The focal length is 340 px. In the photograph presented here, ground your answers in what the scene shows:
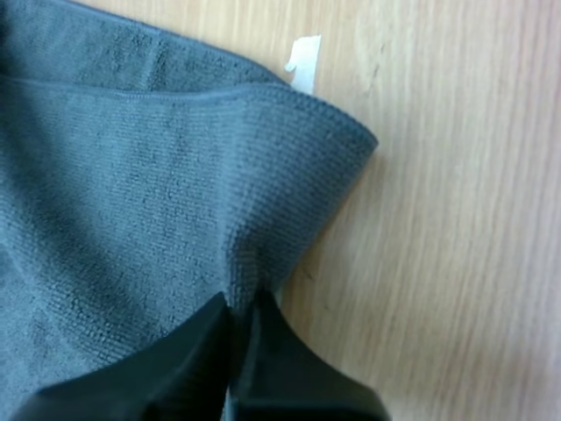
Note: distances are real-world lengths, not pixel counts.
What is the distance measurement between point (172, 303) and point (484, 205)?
4.81 inches

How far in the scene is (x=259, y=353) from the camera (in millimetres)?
72

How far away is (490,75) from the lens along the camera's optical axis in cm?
10.6

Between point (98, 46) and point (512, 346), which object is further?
point (98, 46)

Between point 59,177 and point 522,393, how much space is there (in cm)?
21.5

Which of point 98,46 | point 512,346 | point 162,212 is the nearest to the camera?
point 512,346

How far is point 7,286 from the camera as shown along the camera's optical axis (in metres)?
0.181

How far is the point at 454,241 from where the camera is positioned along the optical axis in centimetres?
10.7

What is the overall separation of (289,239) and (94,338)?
100 mm

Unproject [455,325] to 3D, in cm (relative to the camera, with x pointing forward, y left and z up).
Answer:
(10.5, -5.3, -3.5)

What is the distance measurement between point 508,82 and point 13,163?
0.738 feet

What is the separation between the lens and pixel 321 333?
12.4 cm

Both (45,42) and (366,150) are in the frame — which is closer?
(366,150)

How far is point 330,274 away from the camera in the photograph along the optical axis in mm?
124

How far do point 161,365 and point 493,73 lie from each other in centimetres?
12.2

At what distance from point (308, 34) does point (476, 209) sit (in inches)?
3.56

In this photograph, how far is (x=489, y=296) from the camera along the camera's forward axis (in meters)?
0.102

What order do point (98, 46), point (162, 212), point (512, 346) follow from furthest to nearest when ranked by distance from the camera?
1. point (98, 46)
2. point (162, 212)
3. point (512, 346)

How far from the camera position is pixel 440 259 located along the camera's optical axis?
4.28 inches

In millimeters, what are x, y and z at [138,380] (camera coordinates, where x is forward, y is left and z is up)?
(58, 25, -29)

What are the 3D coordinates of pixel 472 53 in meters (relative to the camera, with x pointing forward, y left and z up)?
(0.109, -0.061, 0.051)

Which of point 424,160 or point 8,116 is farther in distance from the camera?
point 8,116

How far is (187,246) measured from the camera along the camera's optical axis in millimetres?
142
